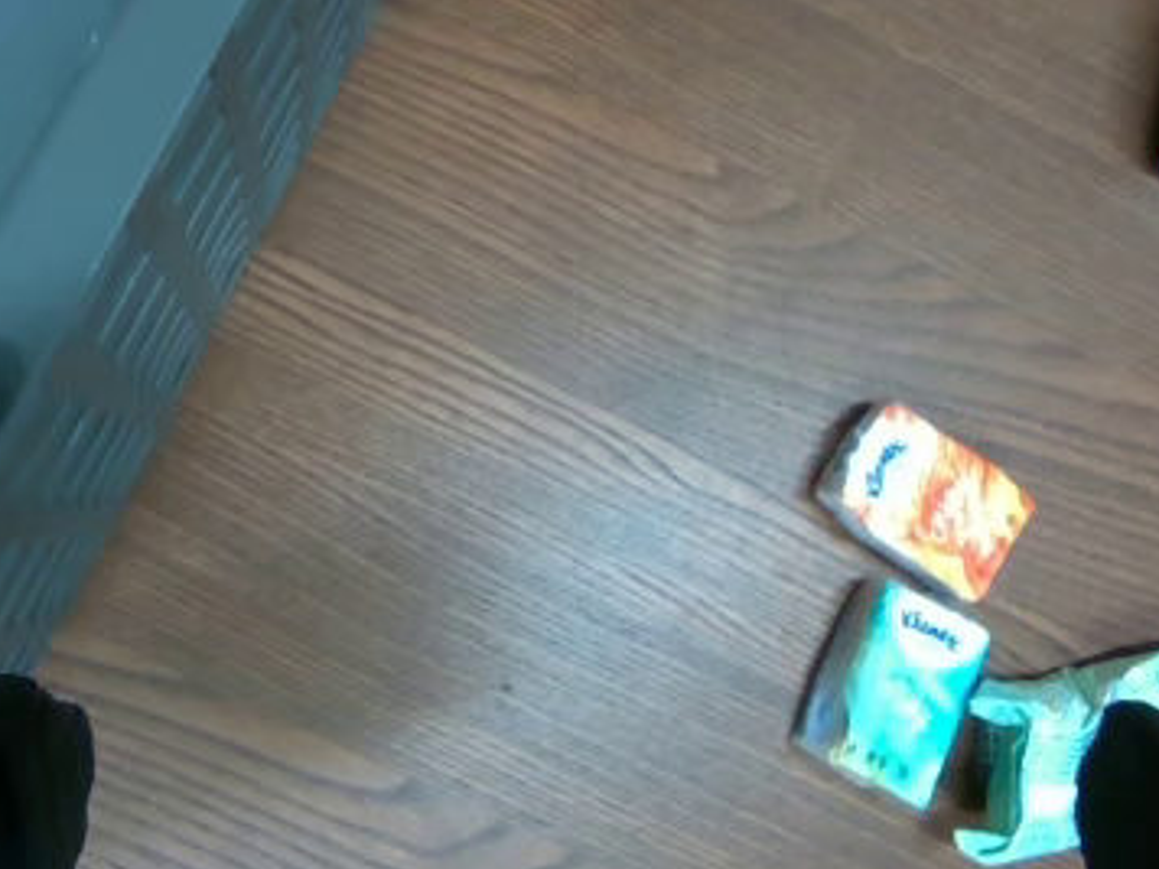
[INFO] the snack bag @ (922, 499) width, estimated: 53 mm.
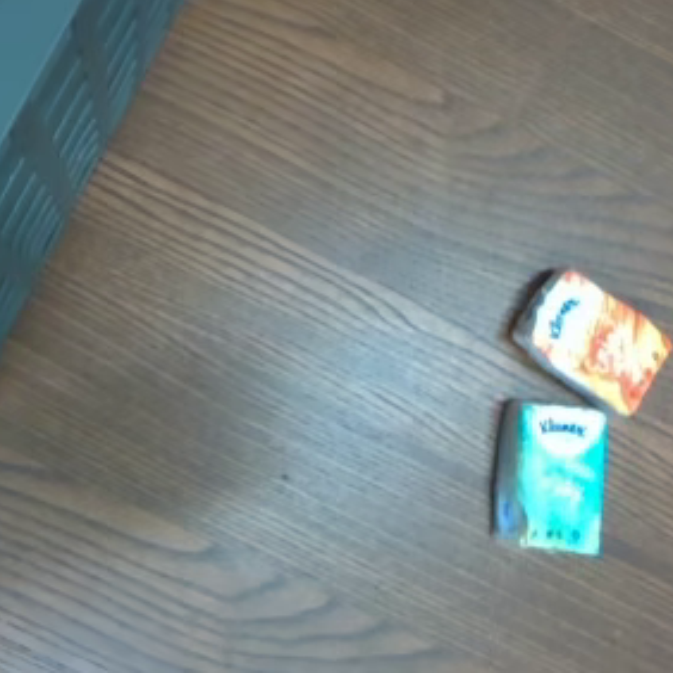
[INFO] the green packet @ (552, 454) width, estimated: 54 mm.
